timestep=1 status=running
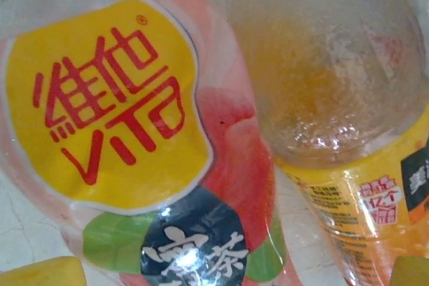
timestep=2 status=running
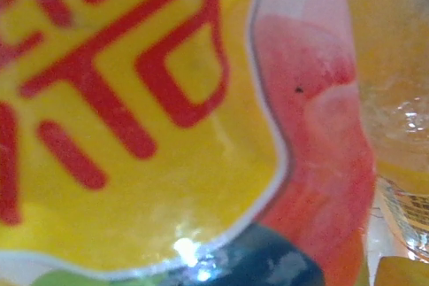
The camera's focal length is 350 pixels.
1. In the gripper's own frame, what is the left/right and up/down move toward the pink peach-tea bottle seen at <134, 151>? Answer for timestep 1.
Go 2.0 cm left and 4.2 cm up.
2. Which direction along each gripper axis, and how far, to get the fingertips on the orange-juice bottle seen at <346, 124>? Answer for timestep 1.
Roughly 3.3 cm right, 3.1 cm up and 2.8 cm forward.
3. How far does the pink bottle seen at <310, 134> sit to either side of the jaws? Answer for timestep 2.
About 0.8 cm right.
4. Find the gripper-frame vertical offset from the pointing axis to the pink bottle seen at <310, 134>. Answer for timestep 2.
Looks like 5.5 cm up.
